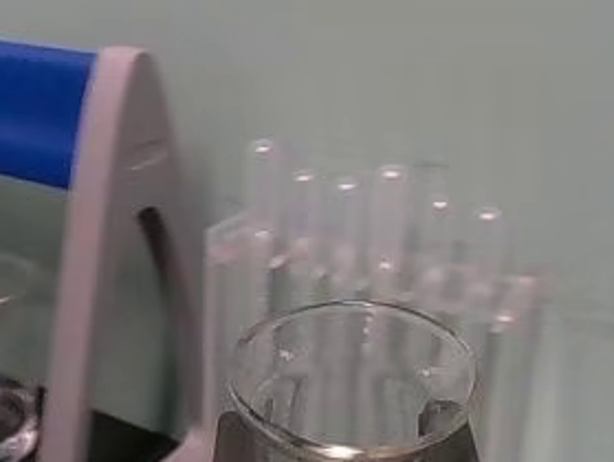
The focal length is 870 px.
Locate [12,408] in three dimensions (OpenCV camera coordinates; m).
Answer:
(-0.184, 0.110, 0.547)

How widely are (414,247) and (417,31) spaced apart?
0.108 meters

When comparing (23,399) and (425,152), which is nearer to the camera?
(425,152)

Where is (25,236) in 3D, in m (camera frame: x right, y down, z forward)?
(-0.201, 0.003, 0.620)

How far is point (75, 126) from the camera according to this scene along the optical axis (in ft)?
1.386

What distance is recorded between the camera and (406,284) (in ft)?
1.333

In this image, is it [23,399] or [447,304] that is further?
[23,399]

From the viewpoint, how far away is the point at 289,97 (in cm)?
47.4

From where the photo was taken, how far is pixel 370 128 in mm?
454

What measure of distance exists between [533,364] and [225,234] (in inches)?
6.69

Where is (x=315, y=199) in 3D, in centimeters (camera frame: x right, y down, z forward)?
(0.4, -1.6, 41.9)

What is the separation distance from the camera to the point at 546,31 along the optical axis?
39.4 centimetres

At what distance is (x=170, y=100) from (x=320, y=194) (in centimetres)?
14.5

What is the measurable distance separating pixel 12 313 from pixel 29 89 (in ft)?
0.482

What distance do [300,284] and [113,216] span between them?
0.111 m

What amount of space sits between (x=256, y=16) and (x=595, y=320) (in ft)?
0.775

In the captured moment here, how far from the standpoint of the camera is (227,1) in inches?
18.69

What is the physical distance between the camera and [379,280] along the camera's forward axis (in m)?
0.409

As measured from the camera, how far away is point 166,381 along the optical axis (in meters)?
0.586

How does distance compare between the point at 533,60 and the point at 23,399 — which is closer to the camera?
the point at 533,60

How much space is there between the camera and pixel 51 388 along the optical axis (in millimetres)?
429
